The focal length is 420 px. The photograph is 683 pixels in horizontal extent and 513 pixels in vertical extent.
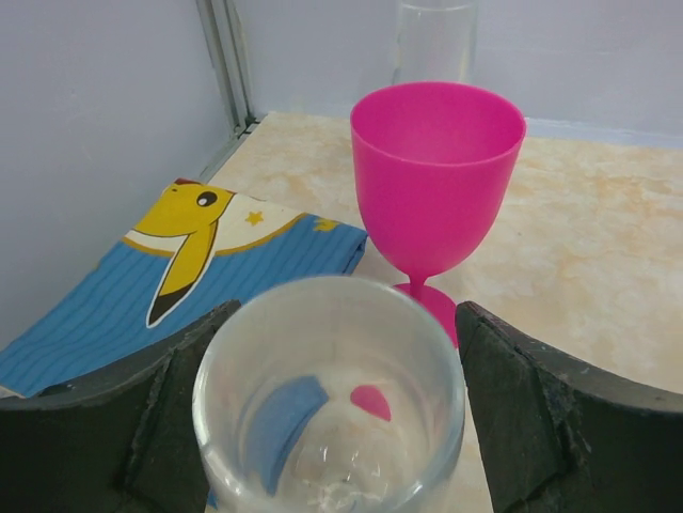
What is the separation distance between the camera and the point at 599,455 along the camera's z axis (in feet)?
0.207

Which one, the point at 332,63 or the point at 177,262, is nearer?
the point at 177,262

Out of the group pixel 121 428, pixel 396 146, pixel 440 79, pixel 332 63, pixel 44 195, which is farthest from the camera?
pixel 332 63

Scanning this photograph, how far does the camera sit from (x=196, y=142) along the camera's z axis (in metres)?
0.531

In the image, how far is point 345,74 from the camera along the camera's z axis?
21.62 inches

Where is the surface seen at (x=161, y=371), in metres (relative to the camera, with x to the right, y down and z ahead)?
(-0.039, 0.024, 0.087)

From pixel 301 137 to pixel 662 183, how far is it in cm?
40.1

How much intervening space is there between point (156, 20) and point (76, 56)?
11.7 cm

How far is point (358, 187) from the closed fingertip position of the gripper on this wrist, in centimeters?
8.4

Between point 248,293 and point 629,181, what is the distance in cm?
40.1

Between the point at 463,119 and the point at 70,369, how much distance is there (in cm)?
28.6

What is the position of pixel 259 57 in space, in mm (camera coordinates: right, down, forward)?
(-118, -272, 564)

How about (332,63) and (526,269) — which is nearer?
(526,269)

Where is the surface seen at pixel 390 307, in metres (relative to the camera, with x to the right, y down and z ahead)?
(0.011, 0.013, 0.108)

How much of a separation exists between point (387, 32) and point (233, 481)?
0.530 meters

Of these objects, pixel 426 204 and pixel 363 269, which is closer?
pixel 426 204

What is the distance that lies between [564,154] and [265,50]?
0.400 m

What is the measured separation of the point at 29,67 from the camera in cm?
31.6

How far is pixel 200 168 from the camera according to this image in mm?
536

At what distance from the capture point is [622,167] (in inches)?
17.66

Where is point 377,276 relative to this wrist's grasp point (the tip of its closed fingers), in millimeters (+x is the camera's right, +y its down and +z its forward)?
(24, -3, 200)

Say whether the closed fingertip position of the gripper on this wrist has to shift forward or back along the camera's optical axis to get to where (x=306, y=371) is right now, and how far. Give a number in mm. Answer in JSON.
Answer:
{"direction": "back", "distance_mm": 30}

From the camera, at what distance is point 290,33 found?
0.532 metres

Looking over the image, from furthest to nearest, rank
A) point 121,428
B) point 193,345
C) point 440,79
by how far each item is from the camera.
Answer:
point 440,79 > point 193,345 > point 121,428

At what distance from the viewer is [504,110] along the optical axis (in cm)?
20.8

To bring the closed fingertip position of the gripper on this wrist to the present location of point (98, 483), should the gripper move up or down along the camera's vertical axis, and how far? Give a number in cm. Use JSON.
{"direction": "down", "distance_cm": 1.8}

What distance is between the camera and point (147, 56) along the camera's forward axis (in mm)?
430
